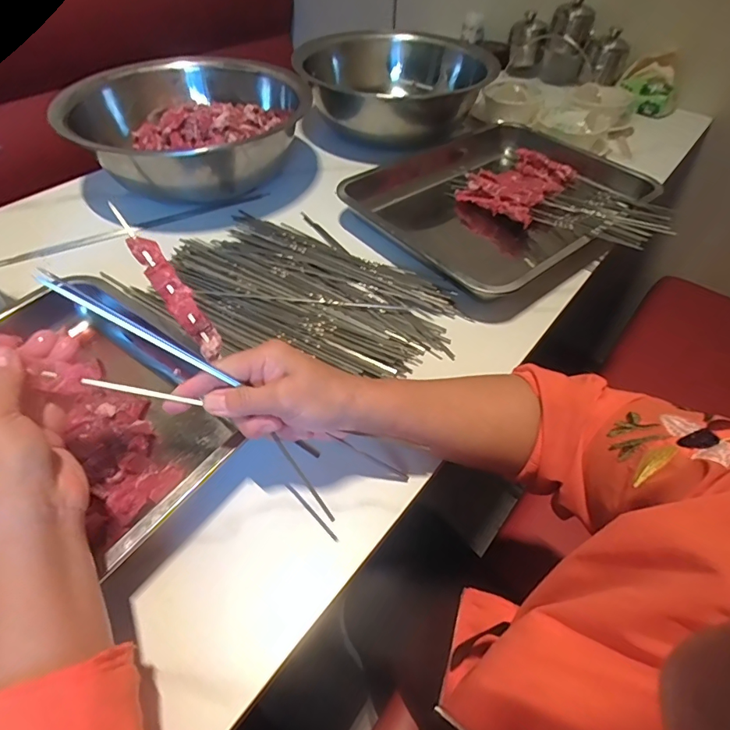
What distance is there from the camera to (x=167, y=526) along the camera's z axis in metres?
0.337

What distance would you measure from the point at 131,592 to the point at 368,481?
18.9 centimetres

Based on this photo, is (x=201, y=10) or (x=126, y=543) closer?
(x=126, y=543)

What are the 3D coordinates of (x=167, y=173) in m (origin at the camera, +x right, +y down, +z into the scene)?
(-0.259, -0.251, 0.579)

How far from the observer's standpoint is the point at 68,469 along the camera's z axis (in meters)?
0.270

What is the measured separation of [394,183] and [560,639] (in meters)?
0.717

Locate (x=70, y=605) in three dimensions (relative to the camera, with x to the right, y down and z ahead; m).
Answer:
(-0.155, 0.127, 0.233)

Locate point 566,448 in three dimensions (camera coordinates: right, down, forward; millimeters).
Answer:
(156, 64, 342)

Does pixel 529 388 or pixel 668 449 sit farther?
pixel 529 388

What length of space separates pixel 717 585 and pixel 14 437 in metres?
0.341

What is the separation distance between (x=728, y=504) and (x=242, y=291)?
0.454 meters

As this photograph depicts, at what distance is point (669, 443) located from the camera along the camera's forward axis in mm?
275

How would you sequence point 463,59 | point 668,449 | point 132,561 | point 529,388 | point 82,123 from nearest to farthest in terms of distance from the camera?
point 668,449 → point 132,561 → point 529,388 → point 82,123 → point 463,59

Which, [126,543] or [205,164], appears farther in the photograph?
[205,164]

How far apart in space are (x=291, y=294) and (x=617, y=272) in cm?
108.6

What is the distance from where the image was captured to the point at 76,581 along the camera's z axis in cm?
24.2

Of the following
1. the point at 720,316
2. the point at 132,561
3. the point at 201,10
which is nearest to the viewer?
the point at 132,561

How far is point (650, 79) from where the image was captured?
100.6cm

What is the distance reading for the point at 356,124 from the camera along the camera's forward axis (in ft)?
2.378

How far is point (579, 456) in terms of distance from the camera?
1.109 feet

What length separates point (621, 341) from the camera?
137.8cm

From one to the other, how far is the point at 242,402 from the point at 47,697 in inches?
6.82

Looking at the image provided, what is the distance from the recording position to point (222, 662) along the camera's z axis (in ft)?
0.962
